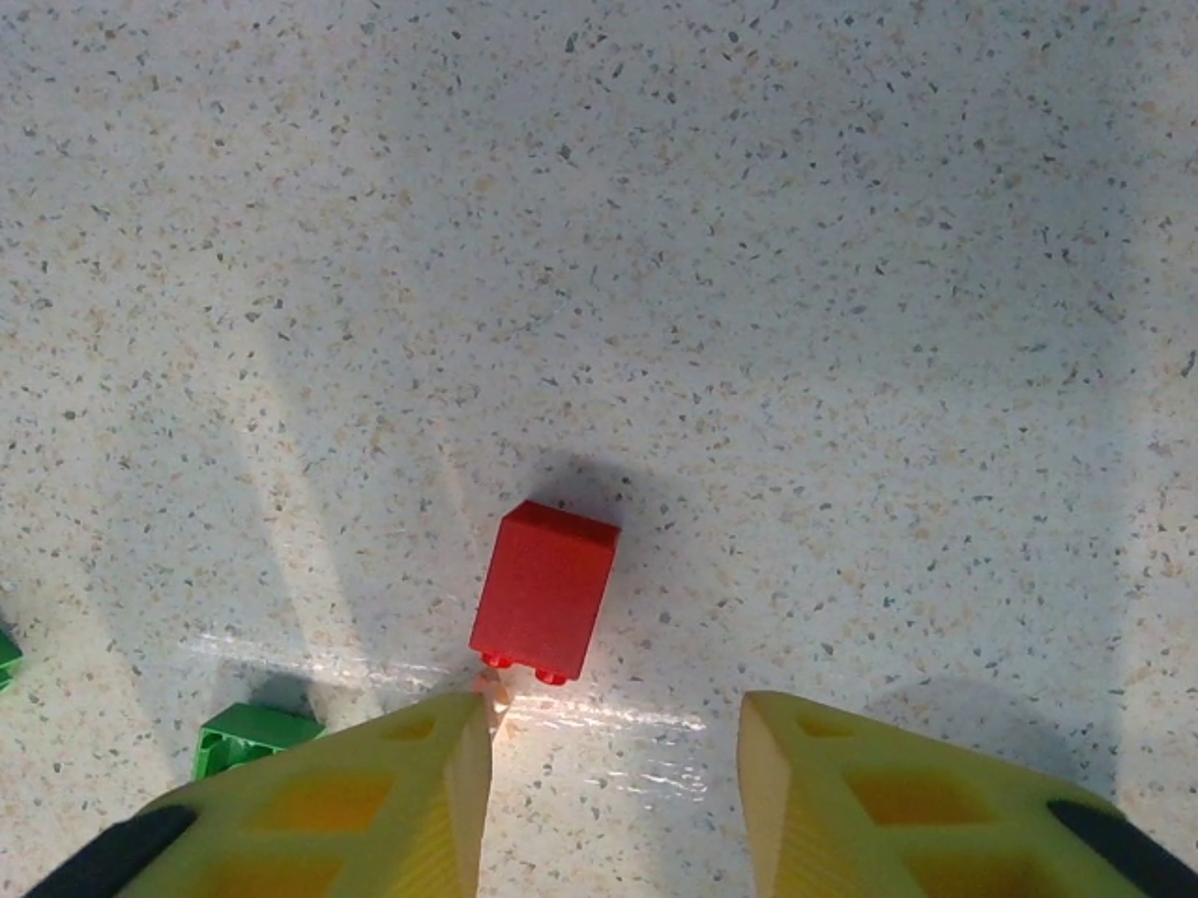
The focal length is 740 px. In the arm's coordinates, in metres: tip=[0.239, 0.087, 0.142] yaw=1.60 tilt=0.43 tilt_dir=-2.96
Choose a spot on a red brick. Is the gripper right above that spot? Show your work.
Red brick: at (545, 592)
Spot straight below the gripper: (640, 552)
Gap right in the picture ≈ -0.024 m
Gap up in the picture ≈ -0.005 m
Picture right, in the arm's axes = (cos(yaw), sin(yaw)) = (cos(1.60), sin(1.60)) = (-0.029, 1.000)
Picture up, in the arm's axes = (-sin(yaw), cos(yaw)) = (-1.000, -0.029)
Move = gap right × picture right + gap up × picture up = -0.024 × (-0.029, 1.000) + (-0.005) × (-1.000, -0.029) = (0.006, -0.024) m
Target = tip + move = (0.239, 0.087) + (0.006, -0.024) = (0.245, 0.063) m
Length of the move = √(0.006² + (-0.024)²) = 0.025 m
Lined up (within 0.02 m)? 0.025 ≥ 0.02, so no
